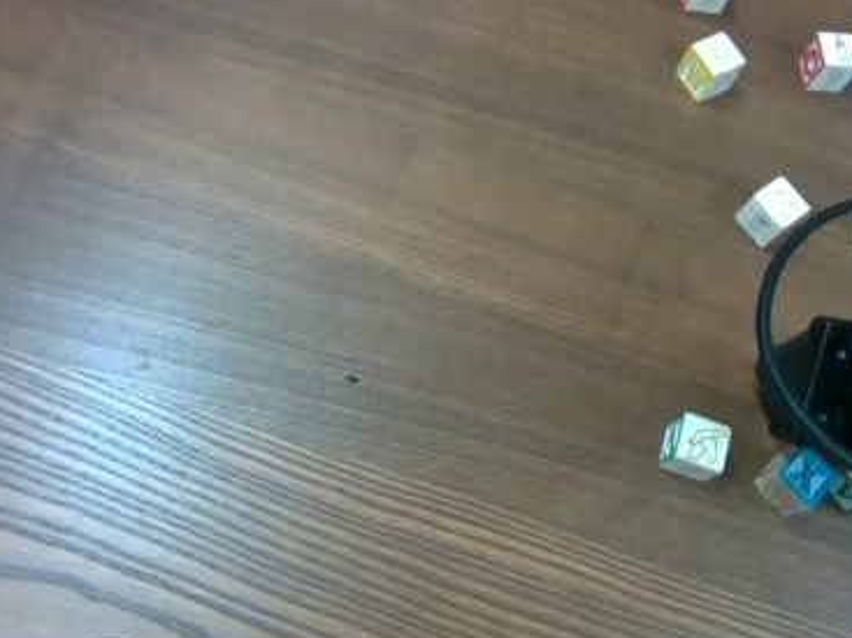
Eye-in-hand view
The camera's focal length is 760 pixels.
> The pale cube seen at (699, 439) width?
1.5 inches
